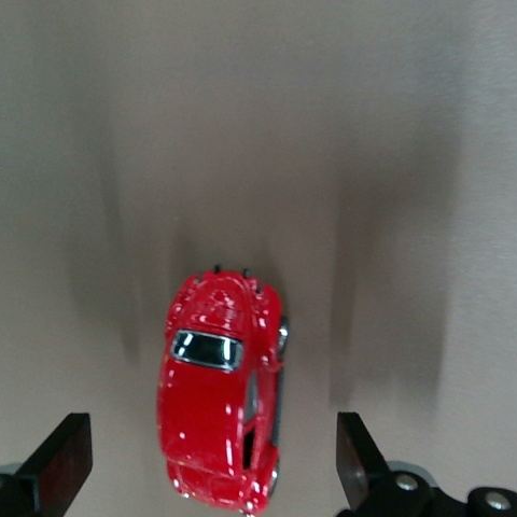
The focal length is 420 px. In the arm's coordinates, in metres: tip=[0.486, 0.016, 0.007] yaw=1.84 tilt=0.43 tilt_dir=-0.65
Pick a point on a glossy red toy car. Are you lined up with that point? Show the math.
Glossy red toy car: pixel (227, 325)
Going straight down, the gripper lands at: (215, 420)
Offset right in the image ≈ 0.011 m
Offset up in the image ≈ 0.050 m
Image right, in the arm's axes = (cos(yaw), sin(yaw)) = (cos(1.84), sin(1.84)) = (-0.266, 0.964)
Image up, in the arm's axes = (-sin(yaw), cos(yaw)) = (-0.964, -0.266)
Move = offset right × image right + offset up × image up = 0.011 × (-0.266, 0.964) + 0.050 × (-0.964, -0.266) = (-0.051, -0.003) m
Target = tip + move = (0.486, 0.016) + (-0.051, -0.003) = (0.435, 0.013) m
Distance to move = √((-0.051)² + (-0.003)²) = 0.051 m
Lined up (within 0.02 m)? 0.051 ≥ 0.02, so no
